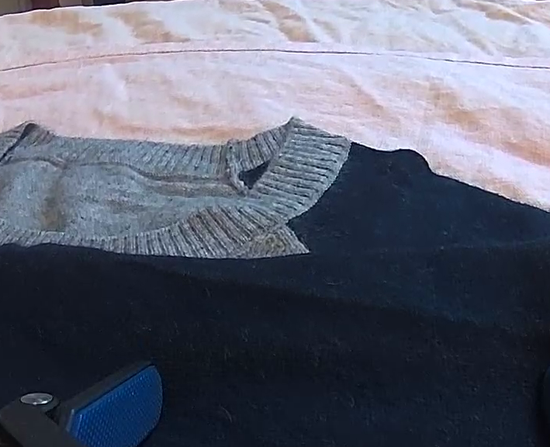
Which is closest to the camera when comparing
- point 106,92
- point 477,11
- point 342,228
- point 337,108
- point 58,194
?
point 342,228

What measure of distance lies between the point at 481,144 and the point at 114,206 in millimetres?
155

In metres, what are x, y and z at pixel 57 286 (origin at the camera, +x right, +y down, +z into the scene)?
(-0.063, 0.018, 0.158)

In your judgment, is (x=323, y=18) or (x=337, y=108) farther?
(x=323, y=18)

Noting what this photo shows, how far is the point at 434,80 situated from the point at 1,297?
227 millimetres

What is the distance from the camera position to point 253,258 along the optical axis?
0.616ft

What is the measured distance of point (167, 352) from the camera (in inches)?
5.60

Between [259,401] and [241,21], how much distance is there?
34.8 cm

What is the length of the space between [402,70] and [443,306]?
193mm

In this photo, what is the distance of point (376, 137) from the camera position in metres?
0.25

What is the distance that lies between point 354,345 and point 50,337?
0.275 feet

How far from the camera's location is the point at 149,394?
12.4 centimetres

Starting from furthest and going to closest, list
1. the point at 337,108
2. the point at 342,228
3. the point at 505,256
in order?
the point at 337,108, the point at 342,228, the point at 505,256

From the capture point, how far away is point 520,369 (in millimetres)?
123

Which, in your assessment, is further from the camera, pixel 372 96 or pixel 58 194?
pixel 372 96

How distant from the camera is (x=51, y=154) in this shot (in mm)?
273

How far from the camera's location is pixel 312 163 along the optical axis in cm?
22.8

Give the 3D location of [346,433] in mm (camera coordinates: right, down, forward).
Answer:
(15, 46, 120)

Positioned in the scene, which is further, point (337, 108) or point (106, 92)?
point (106, 92)

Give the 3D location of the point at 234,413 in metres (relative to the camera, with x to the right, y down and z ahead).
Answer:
(-0.010, 0.044, 0.130)

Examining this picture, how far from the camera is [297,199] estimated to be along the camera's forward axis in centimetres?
21.1

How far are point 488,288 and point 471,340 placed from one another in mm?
24

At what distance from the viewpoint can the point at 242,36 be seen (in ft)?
1.27
